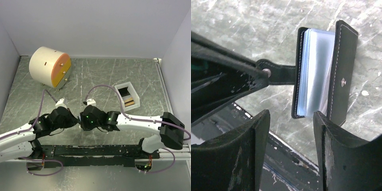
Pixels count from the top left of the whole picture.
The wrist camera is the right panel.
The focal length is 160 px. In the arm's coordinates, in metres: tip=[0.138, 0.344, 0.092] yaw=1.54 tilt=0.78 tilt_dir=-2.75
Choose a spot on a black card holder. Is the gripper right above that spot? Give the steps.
Black card holder: at (342, 71)
Going straight down, the gripper lands at: (301, 107)
Offset right in the picture: about 0.039 m
Offset up in the picture: about 0.037 m
Picture right, in the arm's axes = (cos(yaw), sin(yaw)) = (cos(1.54), sin(1.54)) = (0.031, 1.000)
Picture up, in the arm's axes = (-sin(yaw), cos(yaw)) = (-1.000, 0.031)
Move = offset right * picture right + offset up * picture up = 0.039 * (0.031, 1.000) + 0.037 * (-1.000, 0.031) = (-0.036, 0.040) m
Target = tip + move = (0.138, 0.344) + (-0.036, 0.040) = (0.102, 0.384) m
Length of the move = sqrt((-0.036)^2 + 0.040^2) = 0.054 m
Lined up (within 0.02 m)? 0.054 >= 0.02, so no
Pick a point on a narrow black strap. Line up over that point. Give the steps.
Narrow black strap: at (280, 74)
Going straight down, the gripper lands at: (301, 107)
Offset right in the picture: about -0.014 m
Offset up in the picture: about 0.036 m
Picture right, in the arm's axes = (cos(yaw), sin(yaw)) = (cos(1.54), sin(1.54)) = (0.031, 1.000)
Picture up, in the arm's axes = (-sin(yaw), cos(yaw)) = (-1.000, 0.031)
Move = offset right * picture right + offset up * picture up = -0.014 * (0.031, 1.000) + 0.036 * (-1.000, 0.031) = (-0.036, -0.013) m
Target = tip + move = (0.138, 0.344) + (-0.036, -0.013) = (0.102, 0.331) m
Length of the move = sqrt((-0.036)^2 + (-0.013)^2) = 0.038 m
Lined up before the move (within 0.02 m)? 0.038 >= 0.02, so no
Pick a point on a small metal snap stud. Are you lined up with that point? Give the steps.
Small metal snap stud: at (344, 82)
Going straight down, the gripper lands at: (301, 107)
Offset right in the picture: about 0.040 m
Offset up in the picture: about 0.025 m
Picture right, in the arm's axes = (cos(yaw), sin(yaw)) = (cos(1.54), sin(1.54)) = (0.031, 1.000)
Picture up, in the arm's axes = (-sin(yaw), cos(yaw)) = (-1.000, 0.031)
Move = offset right * picture right + offset up * picture up = 0.040 * (0.031, 1.000) + 0.025 * (-1.000, 0.031) = (-0.024, 0.041) m
Target = tip + move = (0.138, 0.344) + (-0.024, 0.041) = (0.114, 0.385) m
Length of the move = sqrt((-0.024)^2 + 0.041^2) = 0.048 m
Lined up (within 0.02 m)? 0.048 >= 0.02, so no
